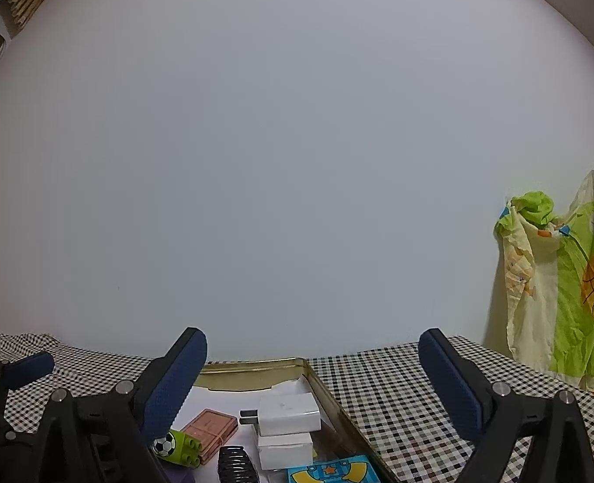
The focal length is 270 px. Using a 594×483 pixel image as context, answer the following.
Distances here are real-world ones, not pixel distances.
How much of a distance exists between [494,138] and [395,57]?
0.832ft

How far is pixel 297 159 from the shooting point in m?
0.392

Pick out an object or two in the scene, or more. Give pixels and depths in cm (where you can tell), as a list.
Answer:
- gold metal tin (352,424)
- white plug charger (290,411): 14.7 cm
- white box (284,449): 12.9 cm
- pink flat box (210,426): 19.0 cm
- green football block (177,446)

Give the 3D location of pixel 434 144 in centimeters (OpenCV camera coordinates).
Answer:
(23.5, -17.0, 39.9)

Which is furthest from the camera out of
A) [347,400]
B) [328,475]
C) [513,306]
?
[513,306]

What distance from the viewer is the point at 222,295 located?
1.350 ft

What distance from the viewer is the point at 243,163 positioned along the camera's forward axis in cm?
39.3

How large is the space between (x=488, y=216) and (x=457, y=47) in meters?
0.368

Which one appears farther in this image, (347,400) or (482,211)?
(482,211)

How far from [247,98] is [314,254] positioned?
0.874 ft

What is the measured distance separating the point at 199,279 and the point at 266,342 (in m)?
0.147

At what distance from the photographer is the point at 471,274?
428 mm

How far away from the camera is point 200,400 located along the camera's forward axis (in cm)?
24.8

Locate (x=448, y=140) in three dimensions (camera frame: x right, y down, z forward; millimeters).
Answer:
(266, -182, 400)

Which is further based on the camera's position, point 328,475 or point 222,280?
point 222,280

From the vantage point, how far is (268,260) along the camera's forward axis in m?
0.412

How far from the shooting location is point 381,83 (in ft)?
1.253

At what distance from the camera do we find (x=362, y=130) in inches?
15.36
